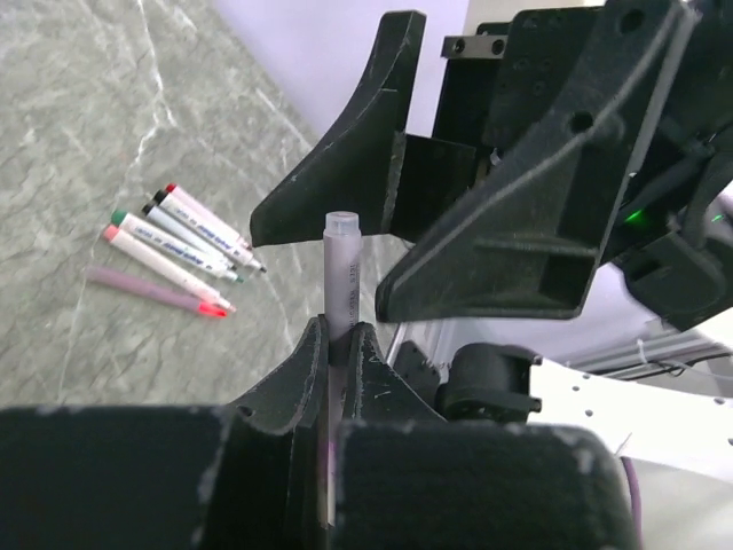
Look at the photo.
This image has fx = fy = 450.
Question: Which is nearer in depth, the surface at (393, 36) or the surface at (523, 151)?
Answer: The surface at (523, 151).

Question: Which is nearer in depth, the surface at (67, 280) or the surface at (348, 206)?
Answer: The surface at (348, 206).

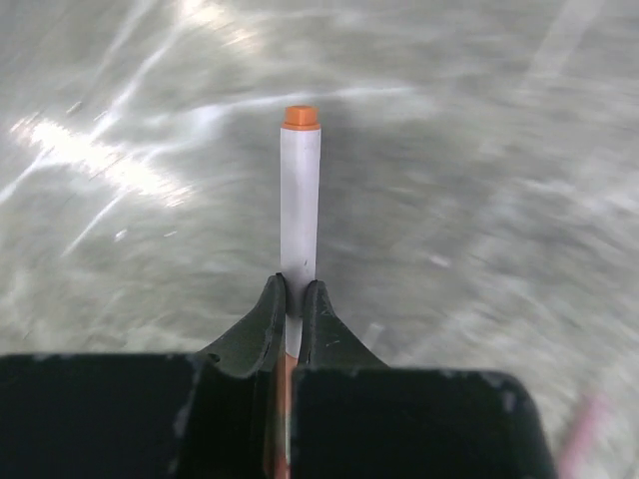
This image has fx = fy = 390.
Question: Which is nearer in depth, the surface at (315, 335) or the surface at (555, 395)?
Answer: The surface at (315, 335).

